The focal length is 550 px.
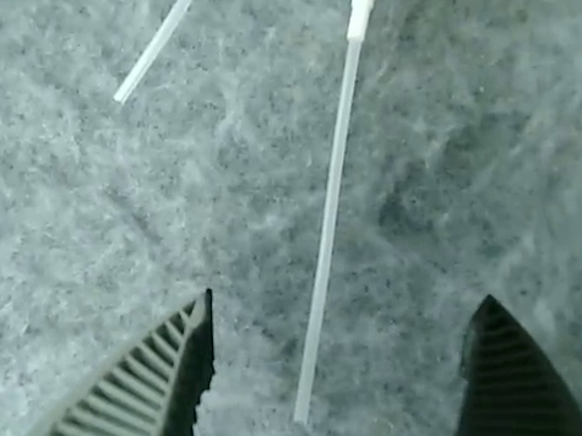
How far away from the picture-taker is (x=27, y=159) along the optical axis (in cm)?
14.4

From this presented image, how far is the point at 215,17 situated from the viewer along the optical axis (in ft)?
0.46

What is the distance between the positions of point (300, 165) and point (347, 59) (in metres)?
0.03

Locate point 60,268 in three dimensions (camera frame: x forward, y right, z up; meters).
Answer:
(0.142, -0.060, -0.013)

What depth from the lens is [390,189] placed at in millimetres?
133

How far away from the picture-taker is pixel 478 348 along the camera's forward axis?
105 mm

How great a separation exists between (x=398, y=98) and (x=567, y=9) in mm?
42

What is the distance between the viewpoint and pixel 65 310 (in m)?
0.14

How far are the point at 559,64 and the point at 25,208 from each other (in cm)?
13.5

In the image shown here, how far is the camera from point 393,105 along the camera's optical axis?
0.13m

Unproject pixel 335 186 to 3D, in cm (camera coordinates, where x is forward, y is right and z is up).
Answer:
(13.4, 1.1, 0.7)

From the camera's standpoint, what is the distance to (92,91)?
0.14 m

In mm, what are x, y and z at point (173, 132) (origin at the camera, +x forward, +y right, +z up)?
(140, -30, 21)

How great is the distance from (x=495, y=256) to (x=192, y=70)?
0.09 m

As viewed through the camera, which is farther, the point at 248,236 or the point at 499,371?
the point at 248,236

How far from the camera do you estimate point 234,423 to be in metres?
0.14

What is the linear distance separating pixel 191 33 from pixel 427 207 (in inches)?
2.84

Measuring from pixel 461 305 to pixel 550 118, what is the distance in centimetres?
4.7

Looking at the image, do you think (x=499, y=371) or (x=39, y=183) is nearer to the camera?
(x=499, y=371)

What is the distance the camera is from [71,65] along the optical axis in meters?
0.14
